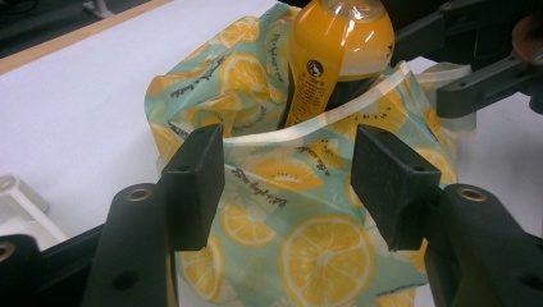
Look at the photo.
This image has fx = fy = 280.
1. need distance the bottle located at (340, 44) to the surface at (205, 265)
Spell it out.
five inches
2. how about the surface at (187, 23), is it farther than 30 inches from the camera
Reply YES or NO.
NO
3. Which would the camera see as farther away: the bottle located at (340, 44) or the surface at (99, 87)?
the surface at (99, 87)
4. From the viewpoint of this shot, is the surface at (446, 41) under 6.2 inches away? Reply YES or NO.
NO
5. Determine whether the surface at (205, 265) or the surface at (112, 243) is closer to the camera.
the surface at (112, 243)
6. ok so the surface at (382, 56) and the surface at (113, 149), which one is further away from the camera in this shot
the surface at (113, 149)
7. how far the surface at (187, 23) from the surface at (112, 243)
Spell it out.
fifteen inches
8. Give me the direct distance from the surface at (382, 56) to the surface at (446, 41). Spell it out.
four inches
